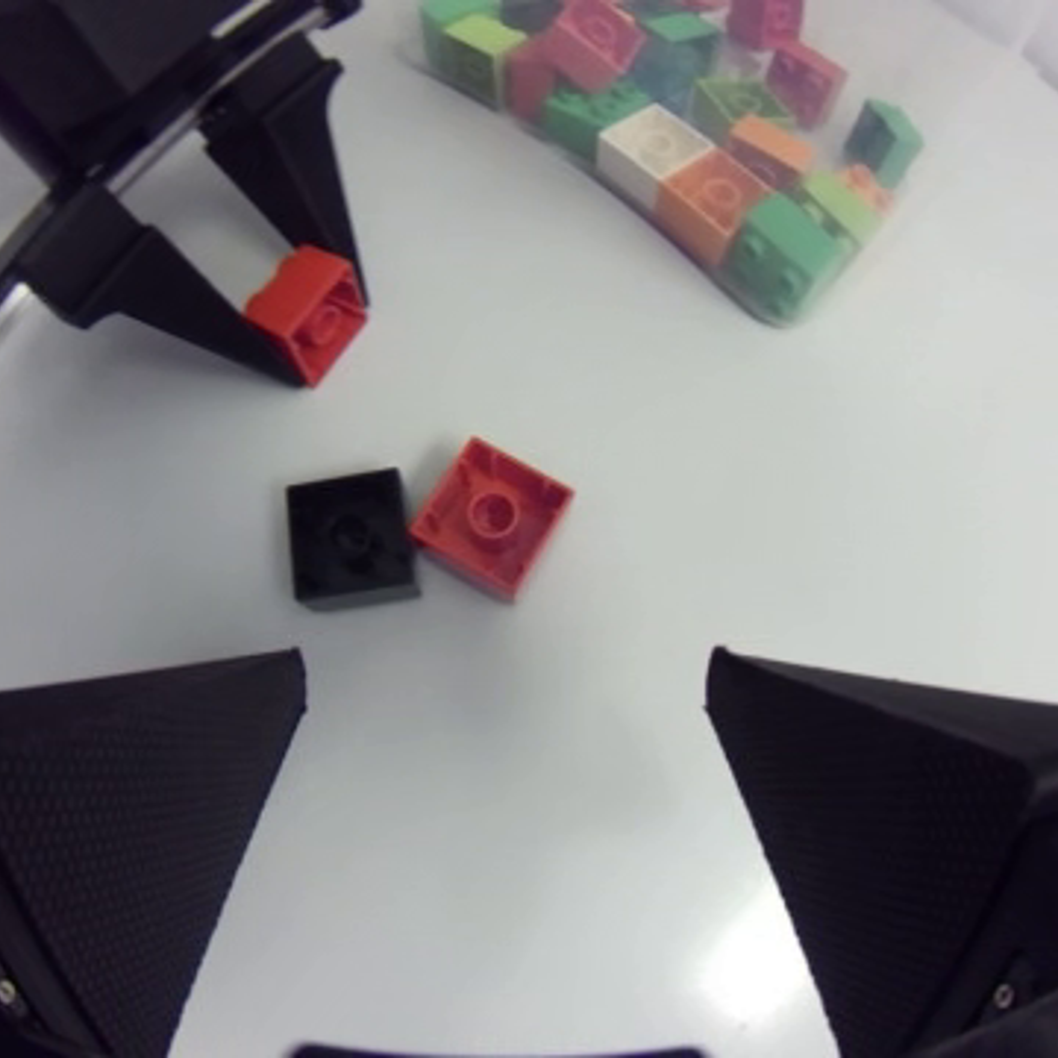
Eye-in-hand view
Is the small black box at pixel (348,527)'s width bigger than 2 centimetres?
Yes

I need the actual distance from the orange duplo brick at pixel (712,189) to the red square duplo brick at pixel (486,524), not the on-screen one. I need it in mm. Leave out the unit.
129

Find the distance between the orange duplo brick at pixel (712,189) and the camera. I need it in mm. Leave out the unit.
193

